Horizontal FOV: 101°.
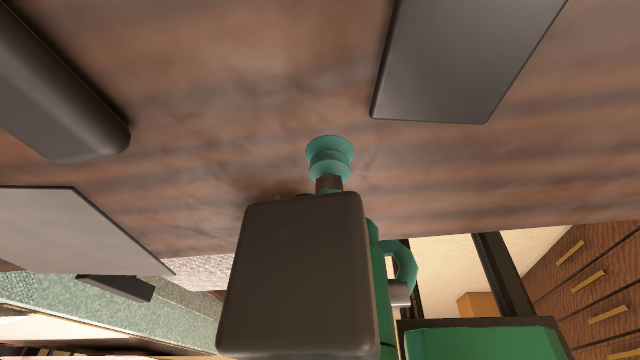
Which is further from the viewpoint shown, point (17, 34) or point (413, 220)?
point (413, 220)

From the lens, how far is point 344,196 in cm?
6.6

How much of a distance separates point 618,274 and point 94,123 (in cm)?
218.6

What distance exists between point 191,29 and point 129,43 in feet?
0.119

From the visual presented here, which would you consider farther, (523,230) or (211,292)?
(211,292)

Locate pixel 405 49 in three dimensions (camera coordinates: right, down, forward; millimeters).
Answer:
(42, -64, 131)

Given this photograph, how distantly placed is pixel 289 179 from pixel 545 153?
193 mm

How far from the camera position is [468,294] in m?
2.794

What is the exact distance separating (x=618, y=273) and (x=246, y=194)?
81.60 inches

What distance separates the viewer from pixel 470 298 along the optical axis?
276.8cm

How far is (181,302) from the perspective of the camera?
2.140 m

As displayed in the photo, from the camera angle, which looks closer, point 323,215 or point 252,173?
point 323,215

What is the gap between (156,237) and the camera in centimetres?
31.4

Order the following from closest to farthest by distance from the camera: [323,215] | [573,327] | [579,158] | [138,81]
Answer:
[323,215], [138,81], [579,158], [573,327]

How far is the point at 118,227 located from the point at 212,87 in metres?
0.230

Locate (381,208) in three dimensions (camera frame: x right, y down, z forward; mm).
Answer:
(59, 27, 256)

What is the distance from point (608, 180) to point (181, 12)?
323mm

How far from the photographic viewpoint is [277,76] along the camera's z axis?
0.500 ft

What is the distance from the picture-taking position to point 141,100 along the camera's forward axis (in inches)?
6.58

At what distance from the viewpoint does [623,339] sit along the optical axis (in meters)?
1.432

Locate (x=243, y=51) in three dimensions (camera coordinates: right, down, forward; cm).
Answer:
(-4.1, -6.8, 14.2)

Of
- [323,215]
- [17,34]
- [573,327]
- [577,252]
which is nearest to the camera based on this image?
[323,215]

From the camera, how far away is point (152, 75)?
0.154m
